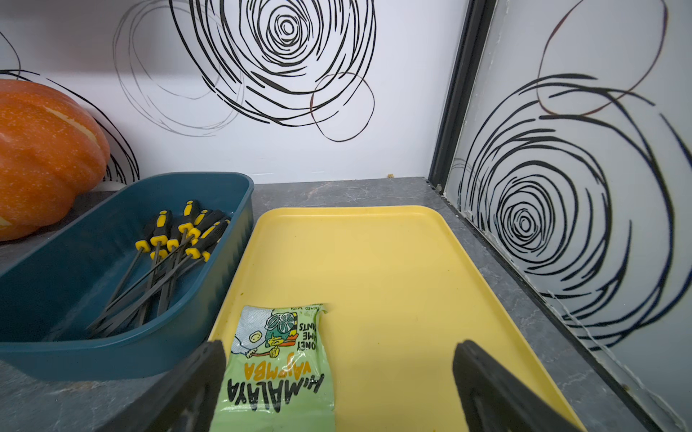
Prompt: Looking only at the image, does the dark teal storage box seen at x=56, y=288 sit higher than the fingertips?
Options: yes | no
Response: yes

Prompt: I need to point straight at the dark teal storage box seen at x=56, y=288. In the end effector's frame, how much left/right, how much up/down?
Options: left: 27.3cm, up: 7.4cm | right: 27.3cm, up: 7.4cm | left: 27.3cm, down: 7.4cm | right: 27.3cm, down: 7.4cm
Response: left: 27.3cm, down: 7.4cm

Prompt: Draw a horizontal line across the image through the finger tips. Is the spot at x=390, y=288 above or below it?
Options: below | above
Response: above

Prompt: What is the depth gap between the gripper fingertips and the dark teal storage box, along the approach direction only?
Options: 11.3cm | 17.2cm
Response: 11.3cm

